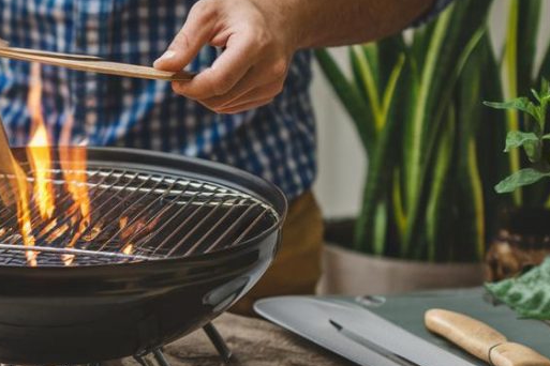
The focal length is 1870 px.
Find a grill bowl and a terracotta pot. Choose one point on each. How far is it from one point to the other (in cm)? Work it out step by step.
Grill bowl: at (54, 290), depth ≈ 131.8 cm
Terracotta pot: at (386, 270), depth ≈ 219.5 cm
Offset in the image plane ≈ 38.5 cm
Depth offset = 219.5 - 131.8 = 87.7 cm
Total distance = √(offset in the image plane² + depth offset²) = √(38.5² + 87.7²) = 95.8 cm
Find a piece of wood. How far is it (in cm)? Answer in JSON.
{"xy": [69, 59], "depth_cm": 148.1}
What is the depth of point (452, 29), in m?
2.048
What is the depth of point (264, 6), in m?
1.561
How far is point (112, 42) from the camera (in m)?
1.911
